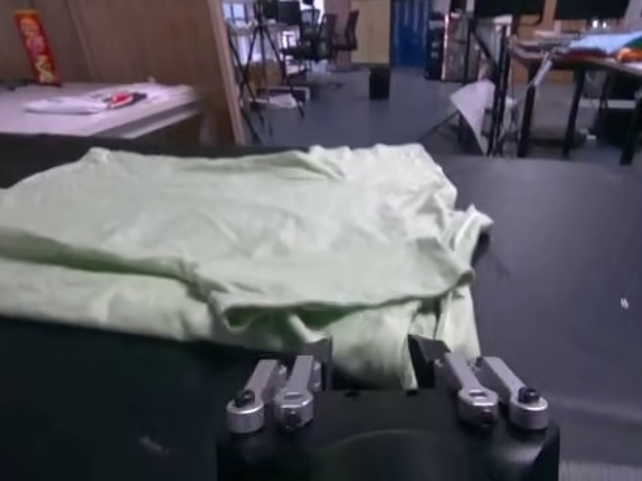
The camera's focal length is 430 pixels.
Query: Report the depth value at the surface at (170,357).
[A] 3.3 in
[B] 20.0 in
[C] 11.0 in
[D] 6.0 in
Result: [C]
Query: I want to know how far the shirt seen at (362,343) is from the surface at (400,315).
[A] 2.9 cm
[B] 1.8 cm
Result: [A]
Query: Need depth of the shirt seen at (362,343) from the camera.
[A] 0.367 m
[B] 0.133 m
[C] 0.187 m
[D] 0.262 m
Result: [D]
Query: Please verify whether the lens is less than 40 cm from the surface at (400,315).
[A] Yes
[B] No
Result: [A]
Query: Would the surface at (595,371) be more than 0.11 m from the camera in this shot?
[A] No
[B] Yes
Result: [B]
